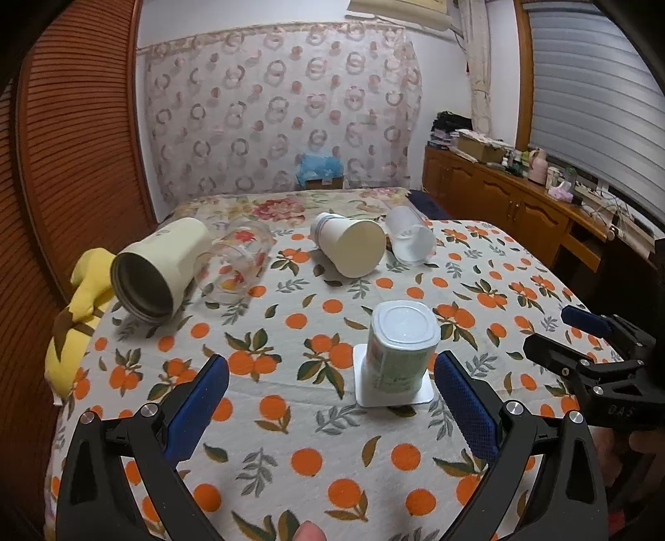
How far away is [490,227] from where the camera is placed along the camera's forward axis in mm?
446

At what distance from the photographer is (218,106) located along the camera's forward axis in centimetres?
151.1

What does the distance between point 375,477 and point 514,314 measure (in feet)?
0.791

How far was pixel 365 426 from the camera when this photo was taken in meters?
0.162

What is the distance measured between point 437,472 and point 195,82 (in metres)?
2.375

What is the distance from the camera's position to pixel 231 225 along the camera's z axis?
1062 millimetres

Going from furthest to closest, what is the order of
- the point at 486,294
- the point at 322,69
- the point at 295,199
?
the point at 322,69, the point at 295,199, the point at 486,294

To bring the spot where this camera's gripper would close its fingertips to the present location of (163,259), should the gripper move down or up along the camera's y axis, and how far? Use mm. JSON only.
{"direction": "up", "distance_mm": 58}

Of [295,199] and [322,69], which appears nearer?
[295,199]

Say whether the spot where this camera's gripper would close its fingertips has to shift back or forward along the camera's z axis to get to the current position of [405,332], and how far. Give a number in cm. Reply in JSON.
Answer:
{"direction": "forward", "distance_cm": 2.6}

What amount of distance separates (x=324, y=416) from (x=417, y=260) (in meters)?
0.242

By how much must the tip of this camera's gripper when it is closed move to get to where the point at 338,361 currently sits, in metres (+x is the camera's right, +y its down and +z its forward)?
(0.005, 0.032, 0.080)

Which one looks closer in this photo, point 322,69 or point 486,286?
point 486,286

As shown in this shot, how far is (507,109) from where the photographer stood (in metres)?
1.315

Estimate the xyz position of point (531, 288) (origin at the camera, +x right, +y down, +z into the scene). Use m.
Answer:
(0.290, 0.007, 0.290)

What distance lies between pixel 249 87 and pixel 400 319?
2.145m

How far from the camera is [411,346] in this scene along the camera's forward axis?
148 mm

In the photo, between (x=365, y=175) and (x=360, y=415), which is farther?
(x=365, y=175)

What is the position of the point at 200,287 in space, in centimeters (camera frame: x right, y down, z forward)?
(-16.2, 0.6, 28.5)

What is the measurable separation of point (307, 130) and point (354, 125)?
394 mm

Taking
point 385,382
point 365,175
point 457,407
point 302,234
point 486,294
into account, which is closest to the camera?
point 457,407

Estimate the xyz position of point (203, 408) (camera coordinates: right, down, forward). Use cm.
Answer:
(-4.9, 4.7, 8.0)

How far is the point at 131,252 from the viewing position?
7.37 inches

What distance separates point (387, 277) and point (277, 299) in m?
0.133

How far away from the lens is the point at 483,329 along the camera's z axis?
0.233 metres

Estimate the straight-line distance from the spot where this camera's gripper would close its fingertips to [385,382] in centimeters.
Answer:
6.6

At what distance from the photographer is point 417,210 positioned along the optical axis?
1.242 m
